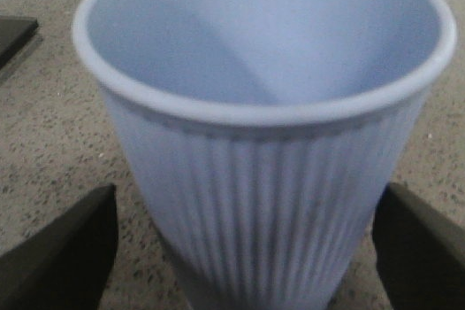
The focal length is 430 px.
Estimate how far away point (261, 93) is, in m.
0.138
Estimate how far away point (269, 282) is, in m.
0.101
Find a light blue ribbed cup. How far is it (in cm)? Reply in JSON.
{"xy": [264, 72], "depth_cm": 13.5}
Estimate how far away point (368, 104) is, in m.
0.072
